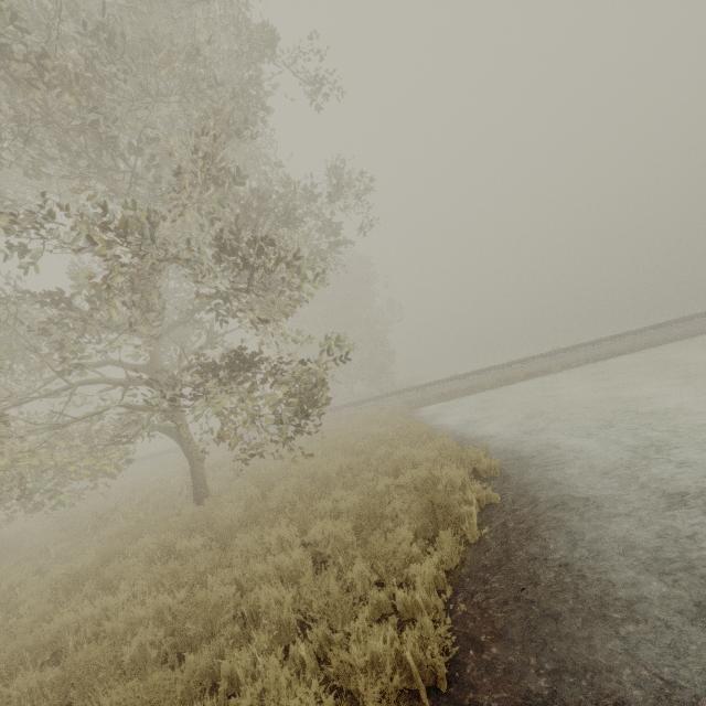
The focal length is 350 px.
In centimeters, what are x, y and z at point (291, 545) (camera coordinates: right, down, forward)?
(-96, 302, 553)

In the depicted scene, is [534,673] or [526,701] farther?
[534,673]

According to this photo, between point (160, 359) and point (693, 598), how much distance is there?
38.2 feet

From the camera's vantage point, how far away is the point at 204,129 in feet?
16.4

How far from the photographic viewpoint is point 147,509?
31.6ft

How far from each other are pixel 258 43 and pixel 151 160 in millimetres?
4146

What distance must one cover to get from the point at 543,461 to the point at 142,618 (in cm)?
743

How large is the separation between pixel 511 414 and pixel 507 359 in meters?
33.2

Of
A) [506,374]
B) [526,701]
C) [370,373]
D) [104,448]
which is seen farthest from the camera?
[370,373]

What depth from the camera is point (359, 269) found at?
33125mm

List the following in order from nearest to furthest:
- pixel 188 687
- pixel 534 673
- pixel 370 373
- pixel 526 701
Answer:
pixel 526 701 → pixel 534 673 → pixel 188 687 → pixel 370 373

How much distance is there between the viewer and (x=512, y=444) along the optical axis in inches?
365

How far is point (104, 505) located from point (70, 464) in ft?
31.5

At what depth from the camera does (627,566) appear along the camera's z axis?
12.9 ft

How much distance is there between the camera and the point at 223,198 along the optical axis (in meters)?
5.54

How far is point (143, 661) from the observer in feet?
13.7

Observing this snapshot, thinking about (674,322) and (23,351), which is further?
(674,322)

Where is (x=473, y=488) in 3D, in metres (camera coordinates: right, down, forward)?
(2.17, 2.43, 6.34)

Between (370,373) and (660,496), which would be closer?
(660,496)

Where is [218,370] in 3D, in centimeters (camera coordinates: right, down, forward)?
(-311, 40, 820)

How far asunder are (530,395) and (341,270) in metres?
21.8

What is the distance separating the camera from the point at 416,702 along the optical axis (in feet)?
9.66

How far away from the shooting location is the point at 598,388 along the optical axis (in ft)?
47.2
